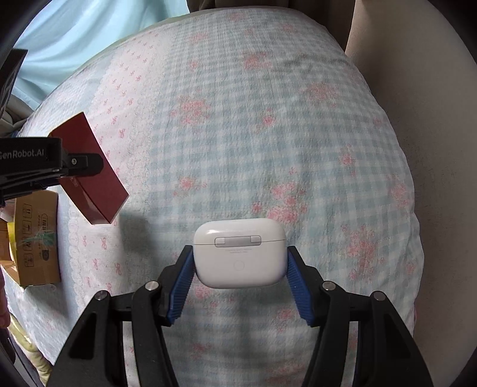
Would the white earbud case located at <240, 253> go between two walls 0.04 m apart?

no

Let me know the depth of the white earbud case located at <240, 253>. Reply in plain English.

Its depth is about 0.101 m.

Find the depth of the blue-and-white checked quilt located at <268, 134>. Reply in plain English.

Depth: 0.183 m.

